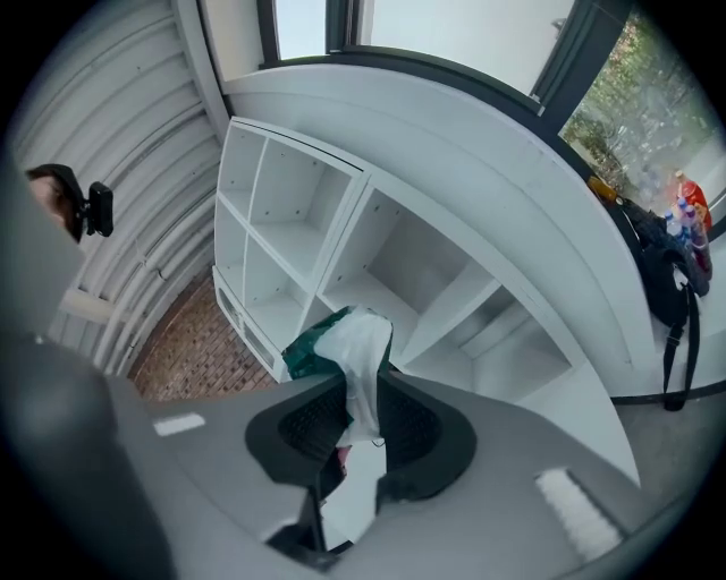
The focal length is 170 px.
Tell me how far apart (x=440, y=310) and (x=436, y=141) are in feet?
1.278

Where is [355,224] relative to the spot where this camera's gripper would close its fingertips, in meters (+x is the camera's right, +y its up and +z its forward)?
(-0.009, 0.161, 0.183)

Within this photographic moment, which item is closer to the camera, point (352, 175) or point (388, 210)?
point (352, 175)

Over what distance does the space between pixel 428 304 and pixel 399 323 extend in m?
0.129

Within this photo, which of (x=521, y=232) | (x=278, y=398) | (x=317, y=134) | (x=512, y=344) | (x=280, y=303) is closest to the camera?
(x=278, y=398)

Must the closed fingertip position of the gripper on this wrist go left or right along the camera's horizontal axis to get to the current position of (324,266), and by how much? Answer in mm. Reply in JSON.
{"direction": "left", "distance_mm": 77}

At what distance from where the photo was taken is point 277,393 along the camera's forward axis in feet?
0.229

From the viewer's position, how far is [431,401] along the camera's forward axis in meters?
0.067

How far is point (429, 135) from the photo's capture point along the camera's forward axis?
11.84 inches

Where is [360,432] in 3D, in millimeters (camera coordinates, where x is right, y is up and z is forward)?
(-3, -104, 99)

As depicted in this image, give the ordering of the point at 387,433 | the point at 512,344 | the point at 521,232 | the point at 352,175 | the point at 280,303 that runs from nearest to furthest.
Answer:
the point at 387,433, the point at 352,175, the point at 521,232, the point at 512,344, the point at 280,303

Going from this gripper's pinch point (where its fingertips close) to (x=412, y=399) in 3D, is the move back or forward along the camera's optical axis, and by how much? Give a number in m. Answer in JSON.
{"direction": "back", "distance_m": 0.034}

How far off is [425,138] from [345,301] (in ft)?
1.427

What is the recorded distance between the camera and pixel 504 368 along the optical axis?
329 mm

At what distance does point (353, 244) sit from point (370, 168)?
14.6 cm

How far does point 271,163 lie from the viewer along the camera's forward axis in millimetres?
370

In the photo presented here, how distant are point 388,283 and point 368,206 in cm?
30.9

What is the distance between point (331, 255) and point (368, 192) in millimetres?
140

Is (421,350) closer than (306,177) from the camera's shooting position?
Yes

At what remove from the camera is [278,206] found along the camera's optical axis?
493 millimetres

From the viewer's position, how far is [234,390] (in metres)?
0.923

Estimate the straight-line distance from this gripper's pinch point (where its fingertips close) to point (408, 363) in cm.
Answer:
28.9

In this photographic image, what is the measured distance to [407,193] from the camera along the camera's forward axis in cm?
22.9

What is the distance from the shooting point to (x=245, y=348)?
1.032 meters

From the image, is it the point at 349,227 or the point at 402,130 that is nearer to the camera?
the point at 349,227

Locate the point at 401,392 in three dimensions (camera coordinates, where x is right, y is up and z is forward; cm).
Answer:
(1.9, -5.6, 8.0)

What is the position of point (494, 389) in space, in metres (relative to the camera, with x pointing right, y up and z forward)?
(0.312, -0.249, 0.317)
